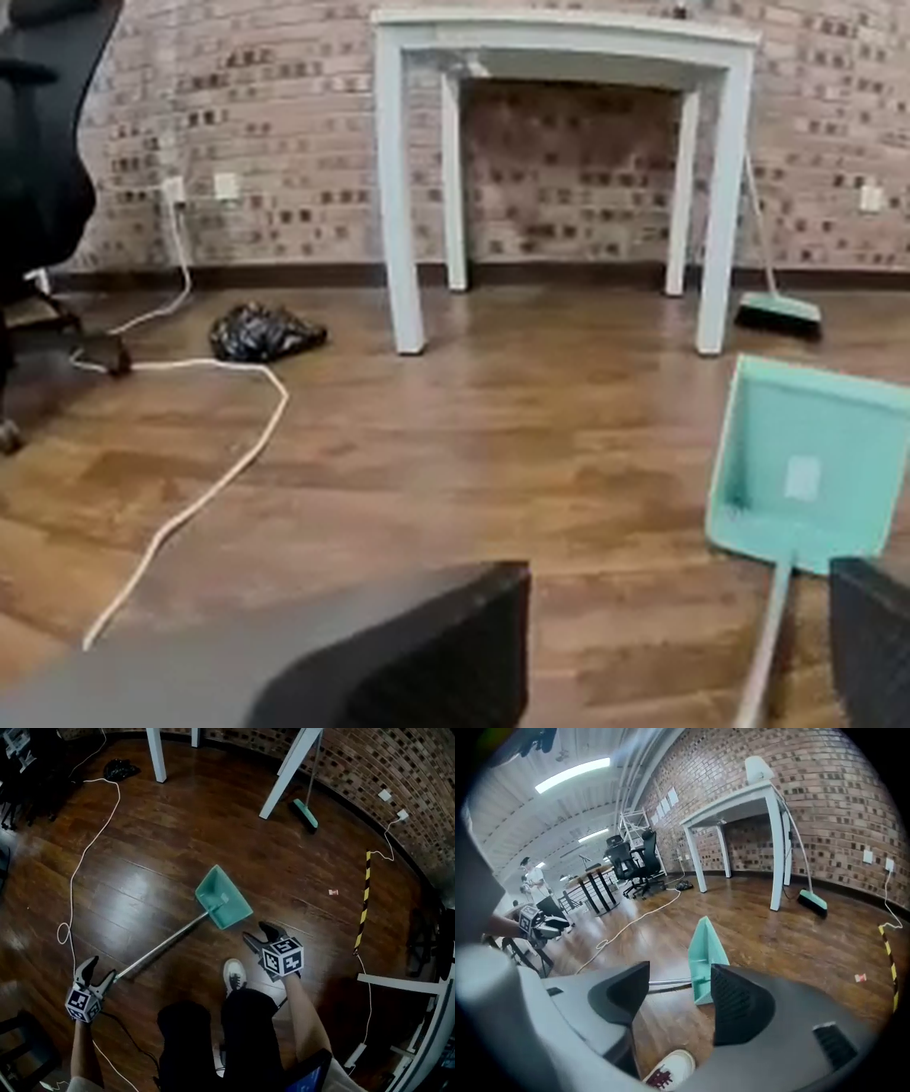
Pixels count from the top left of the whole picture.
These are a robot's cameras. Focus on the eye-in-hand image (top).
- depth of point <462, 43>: 0.881 meters.
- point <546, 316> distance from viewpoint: 1.335 meters.
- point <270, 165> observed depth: 1.638 meters.
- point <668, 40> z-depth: 0.756 meters.
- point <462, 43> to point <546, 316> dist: 0.722 meters.
